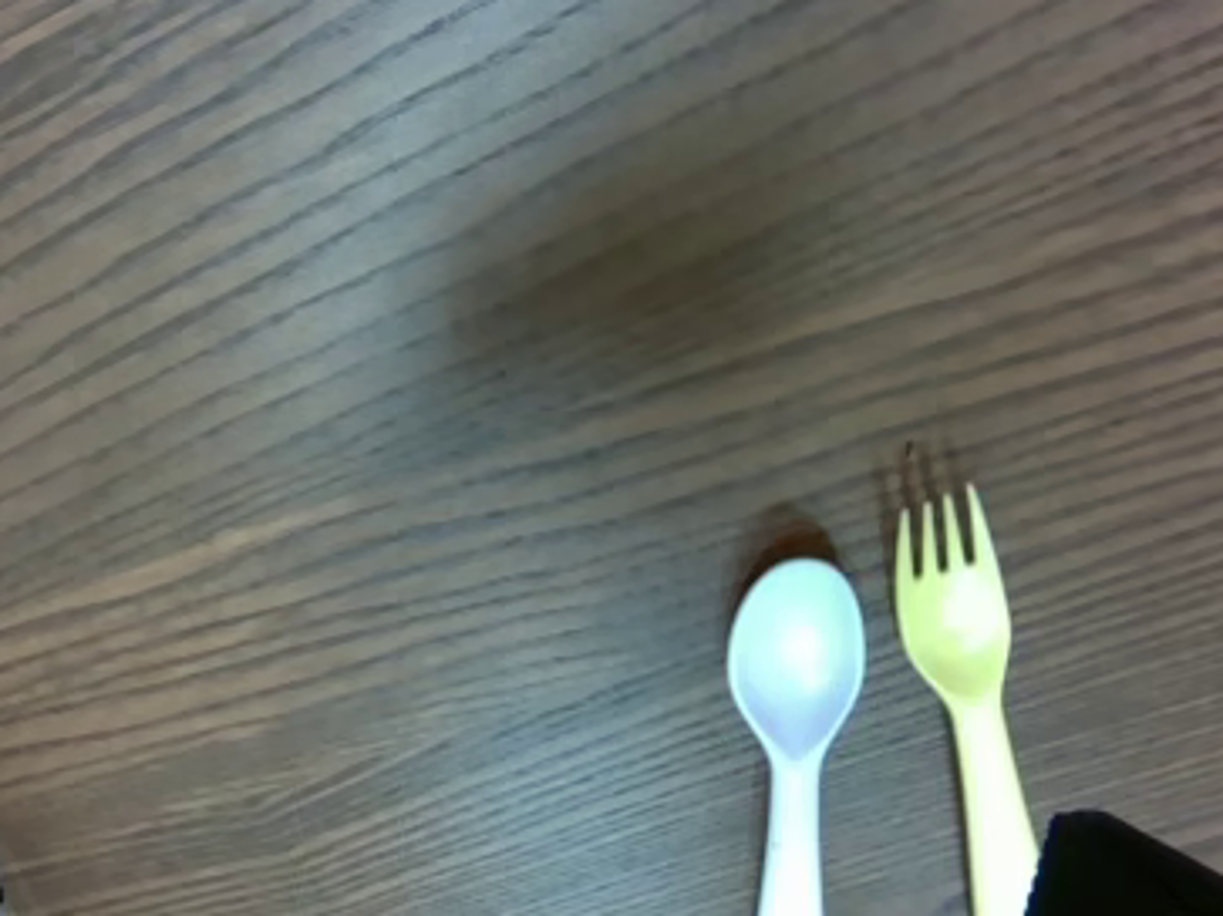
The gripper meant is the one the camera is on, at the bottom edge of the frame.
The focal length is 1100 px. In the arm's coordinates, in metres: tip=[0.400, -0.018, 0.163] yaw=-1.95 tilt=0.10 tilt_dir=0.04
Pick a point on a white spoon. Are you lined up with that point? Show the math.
White spoon: at (800, 617)
Spot straight below the gripper: (528, 381)
Offset right in the image ≈ 0.065 m
Offset up in the image ≈ -0.054 m
Image right, in the arm's axes = (cos(yaw), sin(yaw)) = (cos(-1.95), sin(-1.95)) = (-0.370, -0.929)
Image up, in the arm's axes = (-sin(yaw), cos(yaw)) = (0.929, -0.370)
Move = offset right · image right + offset up · image up = 0.065 · (-0.370, -0.929) + (-0.054) · (0.929, -0.370) = (-0.074, -0.040) m
New position = tip + move = (0.400, -0.018) + (-0.074, -0.040) = (0.326, -0.058) m
Distance to move = √((-0.074)² + (-0.040)²) = 0.084 m
Lined up (within 0.02 m)? 0.084 ≥ 0.02, so no
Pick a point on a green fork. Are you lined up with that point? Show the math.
Green fork: at (951, 594)
Spot straight below the gripper: (528, 381)
Offset right in the image ≈ 0.101 m
Offset up in the image ≈ -0.048 m
Image right, in the arm's axes = (cos(yaw), sin(yaw)) = (cos(-1.95), sin(-1.95)) = (-0.370, -0.929)
Image up, in the arm's axes = (-sin(yaw), cos(yaw)) = (0.929, -0.370)
Move = offset right · image right + offset up · image up = 0.101 · (-0.370, -0.929) + (-0.048) · (0.929, -0.370) = (-0.082, -0.076) m
New position = tip + move = (0.400, -0.018) + (-0.082, -0.076) = (0.318, -0.094) m
Distance to move = √((-0.082)² + (-0.076)²) = 0.112 m
Lined up (within 0.02 m)? 0.112 ≥ 0.02, so no
